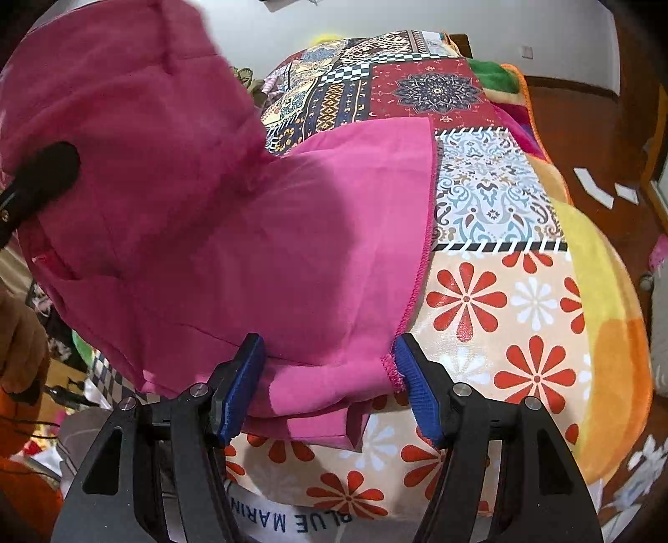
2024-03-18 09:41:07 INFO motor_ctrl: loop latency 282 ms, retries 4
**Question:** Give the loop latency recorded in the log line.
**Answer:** 282 ms

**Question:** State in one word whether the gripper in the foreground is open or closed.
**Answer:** Open

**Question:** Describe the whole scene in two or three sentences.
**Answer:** A piece of bright pink fabric is held up over a surface covered with a colourful patterned cloth, with black gripper jaws with blue pads in the foreground. Another dark gripper part is at the left edge, near a person's hand. Behind is a room with a pale wall and a brown floor with some scraps of white material on it.

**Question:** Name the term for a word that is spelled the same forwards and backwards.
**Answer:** A palindrome

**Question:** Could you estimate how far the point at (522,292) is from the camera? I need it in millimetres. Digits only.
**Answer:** 103

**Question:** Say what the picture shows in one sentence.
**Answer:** It shows pink cloth being handled by grippers above a surface covered with patchwork-patterned and floral fabric.

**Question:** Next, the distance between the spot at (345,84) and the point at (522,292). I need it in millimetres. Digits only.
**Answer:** 375

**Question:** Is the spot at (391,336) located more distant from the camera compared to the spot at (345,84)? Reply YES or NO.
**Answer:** NO

